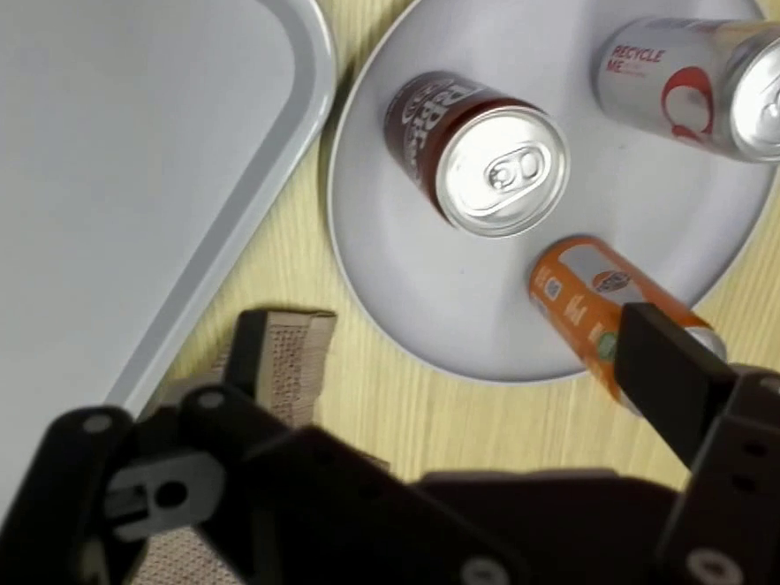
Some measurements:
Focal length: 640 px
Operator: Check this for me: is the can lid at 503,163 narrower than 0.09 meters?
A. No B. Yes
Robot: B
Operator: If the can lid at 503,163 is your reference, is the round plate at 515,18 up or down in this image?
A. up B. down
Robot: A
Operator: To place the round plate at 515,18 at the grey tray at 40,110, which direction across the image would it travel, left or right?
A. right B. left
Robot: B
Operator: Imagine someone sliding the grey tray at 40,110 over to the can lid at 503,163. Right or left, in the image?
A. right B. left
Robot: A
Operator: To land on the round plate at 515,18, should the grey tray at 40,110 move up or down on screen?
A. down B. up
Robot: B
